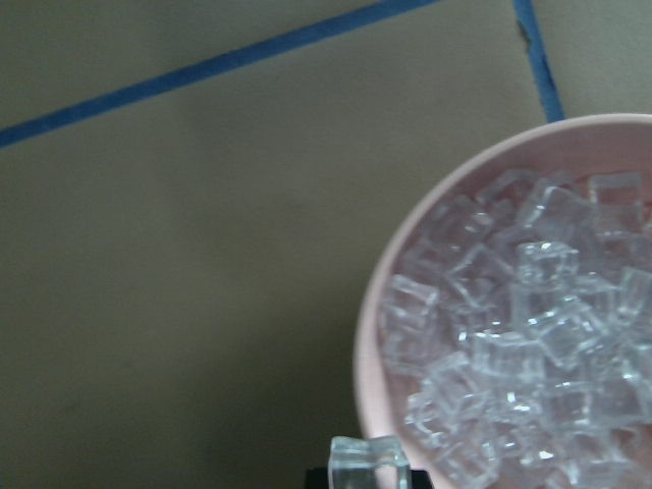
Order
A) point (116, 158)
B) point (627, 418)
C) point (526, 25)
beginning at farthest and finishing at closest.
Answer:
point (116, 158)
point (526, 25)
point (627, 418)

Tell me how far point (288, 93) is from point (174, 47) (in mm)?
74

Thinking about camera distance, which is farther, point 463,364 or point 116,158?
point 116,158

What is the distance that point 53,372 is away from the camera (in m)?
0.299

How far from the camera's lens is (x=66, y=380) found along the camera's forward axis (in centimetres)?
29.9

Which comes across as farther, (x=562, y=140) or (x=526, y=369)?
(x=526, y=369)

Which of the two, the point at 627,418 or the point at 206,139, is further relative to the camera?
the point at 206,139

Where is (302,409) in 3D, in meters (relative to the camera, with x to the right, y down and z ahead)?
(-0.015, 0.102, 0.289)

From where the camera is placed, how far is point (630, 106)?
0.266 m

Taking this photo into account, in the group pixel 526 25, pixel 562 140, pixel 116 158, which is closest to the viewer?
pixel 562 140

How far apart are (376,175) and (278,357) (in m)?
0.125

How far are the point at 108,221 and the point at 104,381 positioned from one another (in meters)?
0.101

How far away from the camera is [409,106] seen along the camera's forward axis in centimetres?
27.4

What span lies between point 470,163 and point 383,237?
0.354 ft

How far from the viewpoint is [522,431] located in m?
0.226

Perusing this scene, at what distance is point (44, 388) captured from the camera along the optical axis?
0.300 metres

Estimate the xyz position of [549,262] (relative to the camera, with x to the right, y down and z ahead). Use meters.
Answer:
(0.102, 0.009, 0.217)

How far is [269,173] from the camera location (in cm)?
28.2

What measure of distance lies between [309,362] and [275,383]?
25 mm

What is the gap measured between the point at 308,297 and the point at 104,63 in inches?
7.40

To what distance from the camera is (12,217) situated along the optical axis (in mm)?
295

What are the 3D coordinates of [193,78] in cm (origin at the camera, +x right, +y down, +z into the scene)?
(-8.0, -9.8, 28.2)

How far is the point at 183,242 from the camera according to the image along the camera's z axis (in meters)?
0.289
